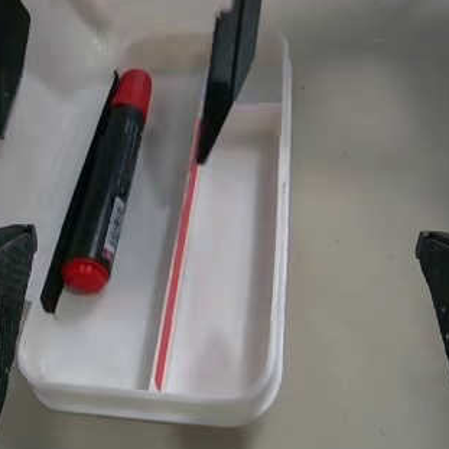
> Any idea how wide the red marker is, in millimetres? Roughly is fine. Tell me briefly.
Roughly 16 mm.
